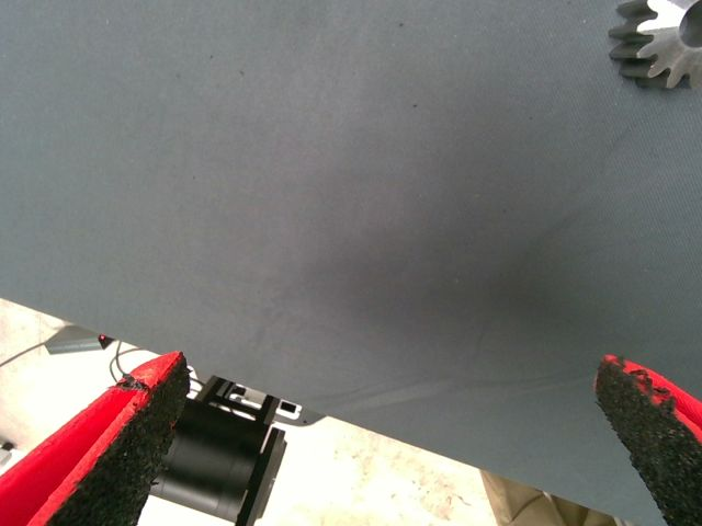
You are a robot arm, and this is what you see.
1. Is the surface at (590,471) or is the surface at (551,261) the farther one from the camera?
surface at (590,471)
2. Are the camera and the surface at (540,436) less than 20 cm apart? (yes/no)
No
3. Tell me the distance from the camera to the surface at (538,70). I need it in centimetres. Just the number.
17
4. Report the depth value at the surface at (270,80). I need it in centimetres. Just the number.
18
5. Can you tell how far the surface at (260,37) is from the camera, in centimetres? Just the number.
18
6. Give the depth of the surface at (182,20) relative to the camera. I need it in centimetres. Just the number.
18
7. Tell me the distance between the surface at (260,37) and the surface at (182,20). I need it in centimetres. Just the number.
3
